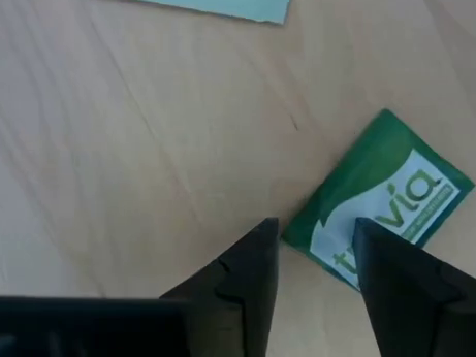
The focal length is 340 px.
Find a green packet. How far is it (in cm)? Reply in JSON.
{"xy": [392, 185], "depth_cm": 10.4}
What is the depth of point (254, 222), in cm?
10.5
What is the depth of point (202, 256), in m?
0.11
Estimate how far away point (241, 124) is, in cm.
10.2
